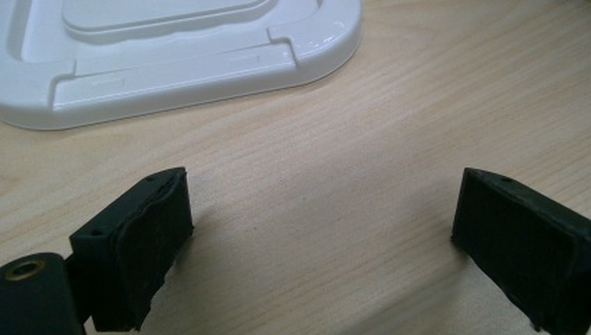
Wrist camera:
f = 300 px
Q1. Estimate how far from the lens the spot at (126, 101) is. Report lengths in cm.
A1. about 11.6cm

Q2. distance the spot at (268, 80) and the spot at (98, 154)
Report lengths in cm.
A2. about 7.2cm

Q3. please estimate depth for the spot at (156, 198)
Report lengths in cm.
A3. about 7.4cm

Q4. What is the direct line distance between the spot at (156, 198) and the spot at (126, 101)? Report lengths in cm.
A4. about 6.2cm

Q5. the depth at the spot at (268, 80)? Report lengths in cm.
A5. about 12.3cm

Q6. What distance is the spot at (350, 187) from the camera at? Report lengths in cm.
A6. about 10.9cm

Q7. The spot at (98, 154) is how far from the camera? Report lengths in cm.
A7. about 11.5cm

